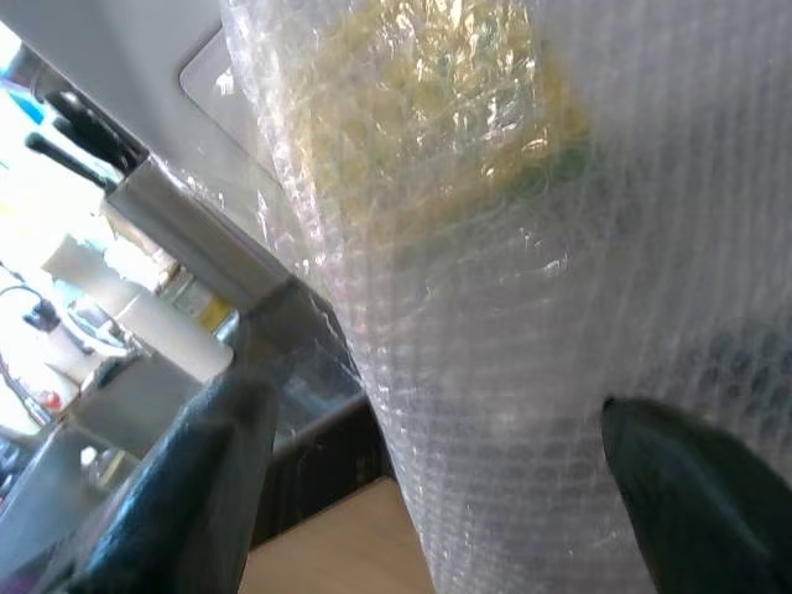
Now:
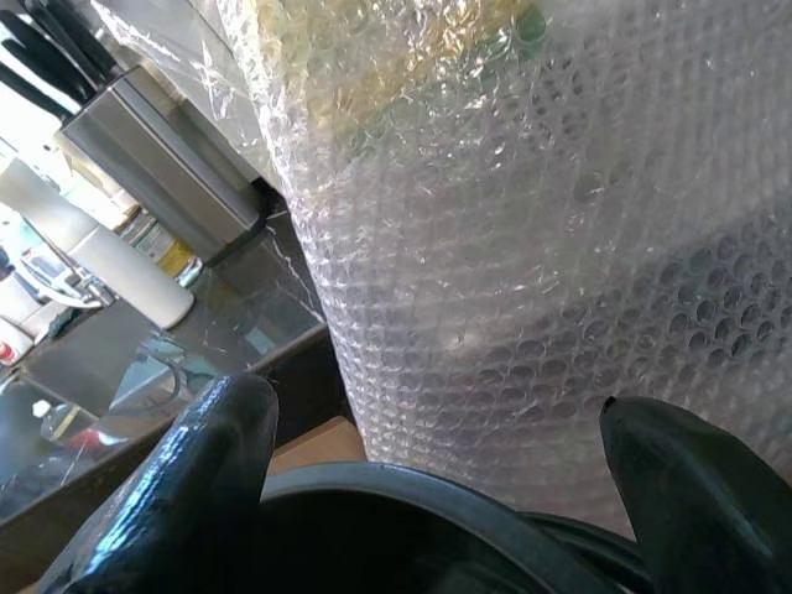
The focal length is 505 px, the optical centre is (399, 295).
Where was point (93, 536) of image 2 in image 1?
on the gripper
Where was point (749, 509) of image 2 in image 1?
on the gripper
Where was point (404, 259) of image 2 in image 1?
[463, 385]
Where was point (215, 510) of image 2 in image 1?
on the gripper
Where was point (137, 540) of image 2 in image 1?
on the gripper
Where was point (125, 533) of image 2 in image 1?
on the gripper
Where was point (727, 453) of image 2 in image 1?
on the gripper
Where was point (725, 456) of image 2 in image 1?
on the gripper
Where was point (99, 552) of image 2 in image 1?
on the gripper
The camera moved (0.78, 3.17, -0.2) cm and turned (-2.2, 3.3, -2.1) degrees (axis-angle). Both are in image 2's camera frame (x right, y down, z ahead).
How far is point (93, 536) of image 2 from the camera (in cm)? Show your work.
In image 1: it moves with the camera, so can't triangulate
Depth ≈ 5.8 cm
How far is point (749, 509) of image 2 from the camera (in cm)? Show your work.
In image 1: it moves with the camera, so can't triangulate
Depth ≈ 6.3 cm
